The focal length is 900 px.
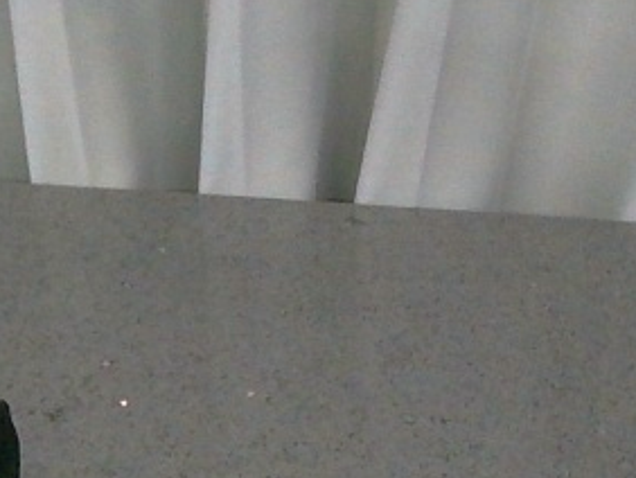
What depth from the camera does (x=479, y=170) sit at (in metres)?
0.669

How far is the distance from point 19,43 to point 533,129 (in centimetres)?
37.1

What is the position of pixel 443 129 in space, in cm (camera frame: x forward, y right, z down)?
(64.5, 8.9, -7.8)

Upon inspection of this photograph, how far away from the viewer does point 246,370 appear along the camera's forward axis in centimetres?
51.3

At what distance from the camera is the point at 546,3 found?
603 millimetres

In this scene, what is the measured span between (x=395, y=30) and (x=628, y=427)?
11.35 inches

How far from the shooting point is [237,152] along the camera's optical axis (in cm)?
66.6

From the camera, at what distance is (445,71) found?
0.619 meters

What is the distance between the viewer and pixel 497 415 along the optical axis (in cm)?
49.0

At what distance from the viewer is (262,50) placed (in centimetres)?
61.3

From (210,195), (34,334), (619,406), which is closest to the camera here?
(619,406)

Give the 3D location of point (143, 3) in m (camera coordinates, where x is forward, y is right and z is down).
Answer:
(0.636, -0.124, -0.167)

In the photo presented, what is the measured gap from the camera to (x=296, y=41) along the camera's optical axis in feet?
2.006

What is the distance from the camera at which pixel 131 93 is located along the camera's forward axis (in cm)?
66.3

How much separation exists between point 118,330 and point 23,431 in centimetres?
9.5

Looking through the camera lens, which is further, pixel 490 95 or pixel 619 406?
pixel 490 95

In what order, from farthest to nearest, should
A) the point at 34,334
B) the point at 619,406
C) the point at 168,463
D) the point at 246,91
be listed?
the point at 246,91 → the point at 34,334 → the point at 619,406 → the point at 168,463

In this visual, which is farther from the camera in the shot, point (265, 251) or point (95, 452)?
point (265, 251)

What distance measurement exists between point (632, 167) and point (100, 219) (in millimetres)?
392

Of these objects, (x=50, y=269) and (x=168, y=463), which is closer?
(x=168, y=463)

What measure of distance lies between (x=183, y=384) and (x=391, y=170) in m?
0.245

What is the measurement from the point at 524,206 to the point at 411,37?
0.174 m

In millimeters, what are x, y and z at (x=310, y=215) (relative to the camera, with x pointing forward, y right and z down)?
(671, -6, -17)
